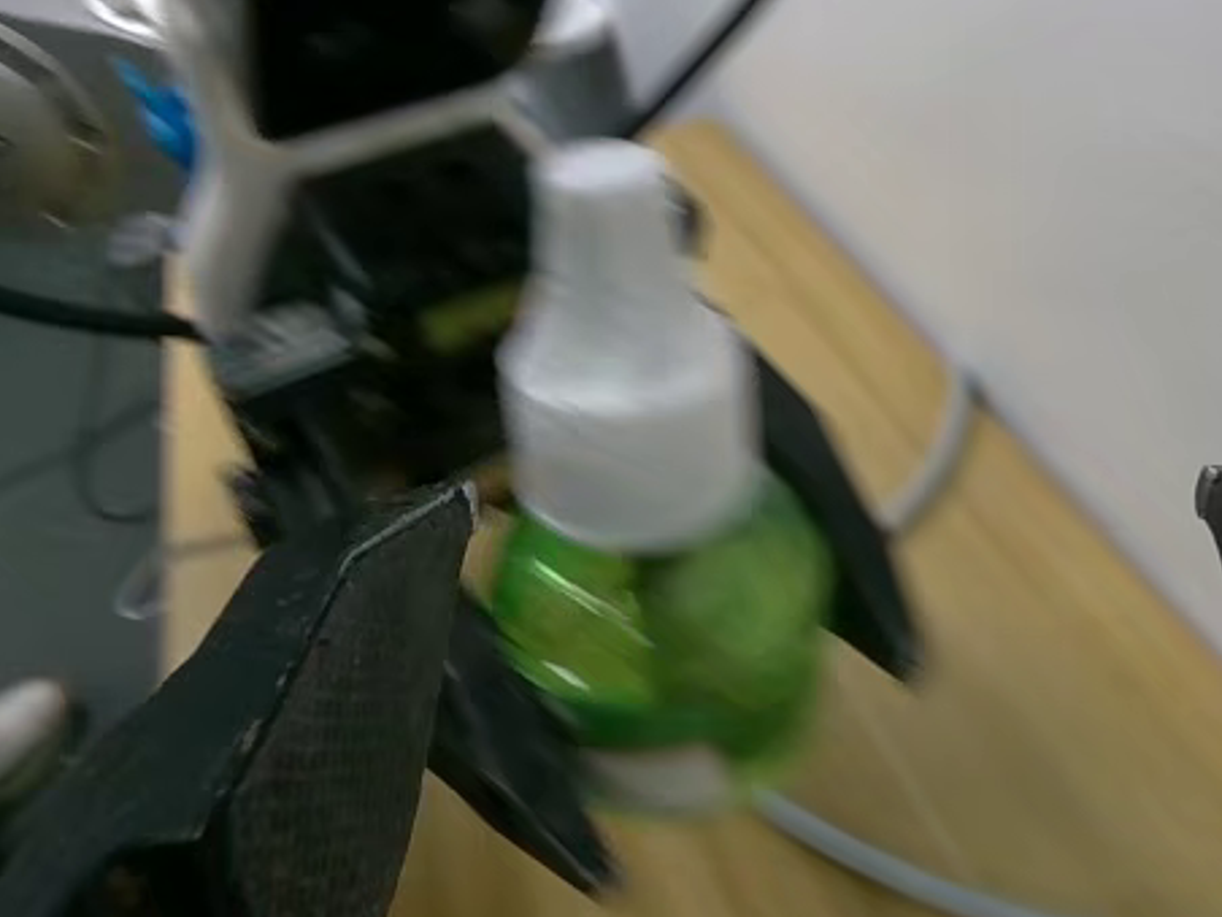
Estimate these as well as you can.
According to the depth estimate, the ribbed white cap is twelve centimetres from the camera.
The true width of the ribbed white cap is three centimetres.
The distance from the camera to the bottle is thirteen centimetres.
